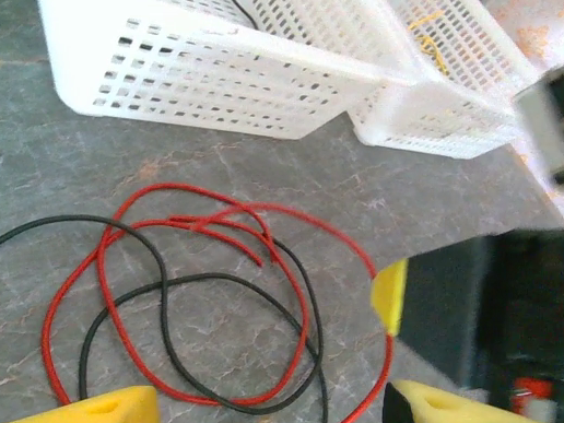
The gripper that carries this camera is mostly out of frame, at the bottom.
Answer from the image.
Sideways adjustment for the white basket at 164,53?
Answer: left: 5.5 centimeters
Tell me the up/down offset of the white basket at 164,53 relative to the end effector's line of sight in the wrist image.
Answer: up: 6.5 centimeters
I need the approach-axis distance from the fingertips to the white basket at 164,53.
Answer: 17.2 centimeters
